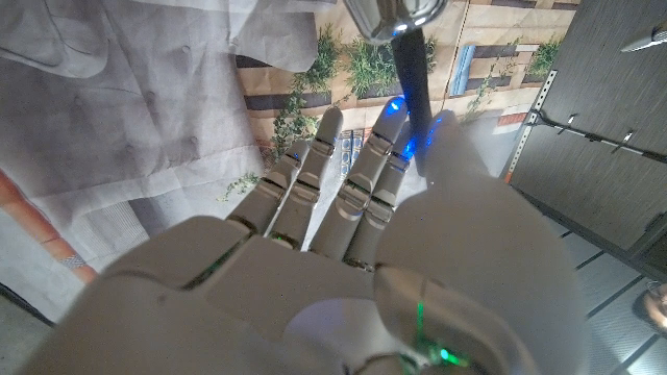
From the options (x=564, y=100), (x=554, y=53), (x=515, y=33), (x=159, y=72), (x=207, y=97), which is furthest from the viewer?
(x=564, y=100)

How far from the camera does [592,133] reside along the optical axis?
149.7 centimetres

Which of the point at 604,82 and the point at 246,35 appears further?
the point at 604,82

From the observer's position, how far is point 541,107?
1.72 metres

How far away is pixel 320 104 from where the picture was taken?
53.3 cm

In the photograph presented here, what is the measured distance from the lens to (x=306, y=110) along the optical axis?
1.731 feet

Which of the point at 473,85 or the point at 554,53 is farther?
the point at 554,53

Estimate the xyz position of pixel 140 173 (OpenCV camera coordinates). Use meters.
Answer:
(-0.404, -0.042, 0.477)

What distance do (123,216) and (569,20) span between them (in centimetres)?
131.5

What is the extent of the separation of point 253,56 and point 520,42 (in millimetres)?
765

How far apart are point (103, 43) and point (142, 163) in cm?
19.2

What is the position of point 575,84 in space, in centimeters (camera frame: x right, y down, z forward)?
(153.7, -66.1, 150.6)

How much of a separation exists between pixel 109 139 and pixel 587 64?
7.482ft

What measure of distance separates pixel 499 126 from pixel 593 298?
1.45 metres

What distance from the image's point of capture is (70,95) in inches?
15.13

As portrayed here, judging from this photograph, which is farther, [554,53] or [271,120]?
[554,53]

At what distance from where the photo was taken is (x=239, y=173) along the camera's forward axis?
0.59m

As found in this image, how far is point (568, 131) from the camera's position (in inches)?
63.27

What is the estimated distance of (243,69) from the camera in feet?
1.56

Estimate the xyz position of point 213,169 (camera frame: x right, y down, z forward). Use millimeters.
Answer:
(-293, -57, 549)

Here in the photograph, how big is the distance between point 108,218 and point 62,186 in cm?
9.0

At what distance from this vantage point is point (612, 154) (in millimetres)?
1439

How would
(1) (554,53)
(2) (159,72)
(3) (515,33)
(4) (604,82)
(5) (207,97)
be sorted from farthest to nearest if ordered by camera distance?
(4) (604,82)
(1) (554,53)
(3) (515,33)
(5) (207,97)
(2) (159,72)
